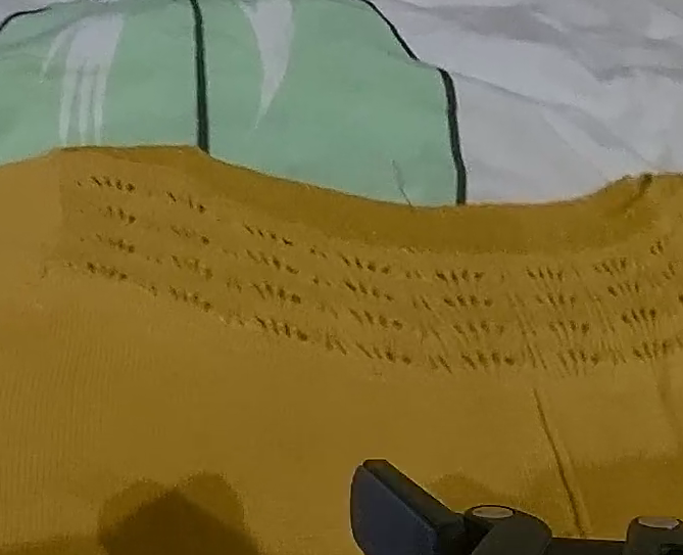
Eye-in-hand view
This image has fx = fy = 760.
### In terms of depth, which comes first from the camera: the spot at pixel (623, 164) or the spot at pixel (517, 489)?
The spot at pixel (517, 489).

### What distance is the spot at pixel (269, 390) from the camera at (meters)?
~0.202 m.

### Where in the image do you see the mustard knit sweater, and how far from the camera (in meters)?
(178, 353), 0.204 m

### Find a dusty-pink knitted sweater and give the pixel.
I don't see any dusty-pink knitted sweater in this image.

